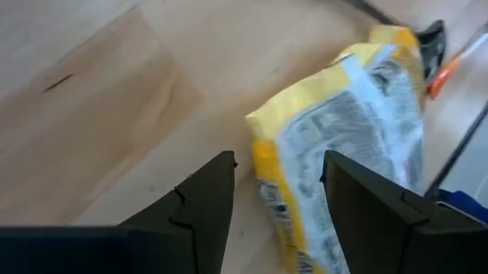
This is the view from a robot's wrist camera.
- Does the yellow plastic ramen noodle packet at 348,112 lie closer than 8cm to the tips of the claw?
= yes
